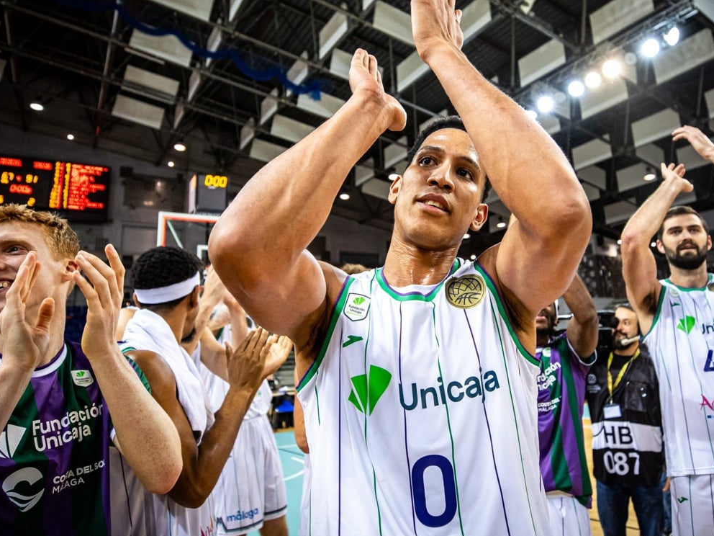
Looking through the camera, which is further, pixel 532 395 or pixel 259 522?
pixel 259 522

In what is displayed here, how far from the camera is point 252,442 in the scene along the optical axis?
3.96 m

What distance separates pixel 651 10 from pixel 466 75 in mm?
7204

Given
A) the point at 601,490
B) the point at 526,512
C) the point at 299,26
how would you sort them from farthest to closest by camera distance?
the point at 299,26, the point at 601,490, the point at 526,512

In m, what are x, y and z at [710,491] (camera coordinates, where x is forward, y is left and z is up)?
(2.58, -1.94, -1.23)

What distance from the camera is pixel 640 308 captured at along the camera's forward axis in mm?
3128

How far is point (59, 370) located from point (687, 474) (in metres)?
3.23

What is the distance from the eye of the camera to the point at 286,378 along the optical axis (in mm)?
13515

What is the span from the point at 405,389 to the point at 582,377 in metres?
2.34

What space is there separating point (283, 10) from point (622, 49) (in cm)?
621

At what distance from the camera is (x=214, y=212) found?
10.3m

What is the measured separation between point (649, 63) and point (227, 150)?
10.7 meters

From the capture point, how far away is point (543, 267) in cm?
118

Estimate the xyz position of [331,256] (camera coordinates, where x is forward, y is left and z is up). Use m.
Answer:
(16.42, 0.93, 0.40)

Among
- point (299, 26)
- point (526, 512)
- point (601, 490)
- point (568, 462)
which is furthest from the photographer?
point (299, 26)

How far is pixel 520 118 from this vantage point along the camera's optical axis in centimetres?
117

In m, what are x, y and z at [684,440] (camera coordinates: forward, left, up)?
(2.74, -1.91, -1.01)

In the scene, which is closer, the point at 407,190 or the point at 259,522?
the point at 407,190

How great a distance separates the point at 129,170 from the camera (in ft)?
44.4

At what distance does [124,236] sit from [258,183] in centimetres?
1378

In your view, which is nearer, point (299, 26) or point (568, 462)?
point (568, 462)

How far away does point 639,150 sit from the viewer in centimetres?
1108

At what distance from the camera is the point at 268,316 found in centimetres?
120
